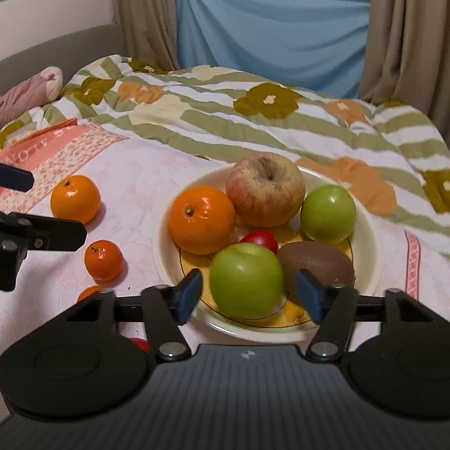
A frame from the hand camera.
Operator: Which sits closer to the camera, the big green apple seen at column 246, row 275 or the bowl seen at column 290, row 324, in this frame?
Robot: the big green apple
Operator: Ignore everything else; how wide is the big green apple seen at column 246, row 275?
Robot: Something like 4.8 centimeters.
Operator: How far is the bowl seen at column 290, row 324 from the big green apple seen at column 246, row 275?
Robot: It comes to 6.4 centimeters.
